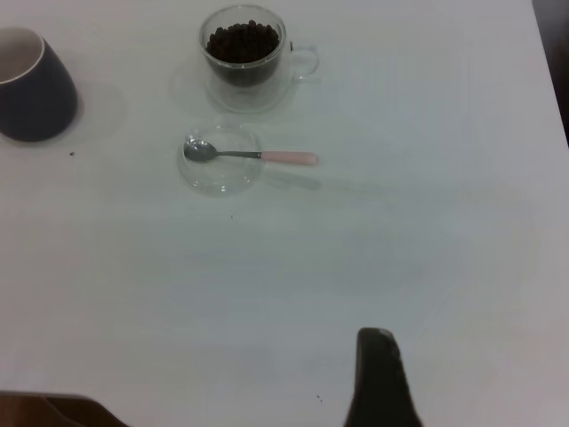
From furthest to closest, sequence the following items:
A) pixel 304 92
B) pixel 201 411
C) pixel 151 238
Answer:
pixel 304 92 → pixel 151 238 → pixel 201 411

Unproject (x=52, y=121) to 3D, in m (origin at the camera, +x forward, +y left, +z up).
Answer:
(0.545, 0.227, 0.097)

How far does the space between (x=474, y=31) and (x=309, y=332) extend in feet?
1.30

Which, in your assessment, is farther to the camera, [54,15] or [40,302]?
[54,15]

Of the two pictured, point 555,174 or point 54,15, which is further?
point 54,15

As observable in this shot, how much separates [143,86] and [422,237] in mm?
331

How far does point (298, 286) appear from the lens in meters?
0.48

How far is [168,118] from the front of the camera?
0.56 m

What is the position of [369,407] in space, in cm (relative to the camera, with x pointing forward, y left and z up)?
(9.1, -1.5, -3.2)

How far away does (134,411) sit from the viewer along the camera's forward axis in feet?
1.41

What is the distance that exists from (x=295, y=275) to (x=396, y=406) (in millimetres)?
391

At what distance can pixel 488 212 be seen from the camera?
0.51m

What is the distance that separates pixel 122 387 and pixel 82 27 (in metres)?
0.41

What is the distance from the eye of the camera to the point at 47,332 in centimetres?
46.0

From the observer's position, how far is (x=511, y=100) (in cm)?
56.9

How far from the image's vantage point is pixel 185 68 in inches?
23.39

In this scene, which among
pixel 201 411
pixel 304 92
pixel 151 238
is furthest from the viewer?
pixel 304 92

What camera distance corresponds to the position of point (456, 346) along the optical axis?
0.45 m

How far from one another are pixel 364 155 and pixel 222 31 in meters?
0.18

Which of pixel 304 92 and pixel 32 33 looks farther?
pixel 304 92

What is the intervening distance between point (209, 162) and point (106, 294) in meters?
0.16

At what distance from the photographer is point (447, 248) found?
1.616ft

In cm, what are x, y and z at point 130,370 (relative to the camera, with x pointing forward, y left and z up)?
(44.5, 12.2, -12.5)
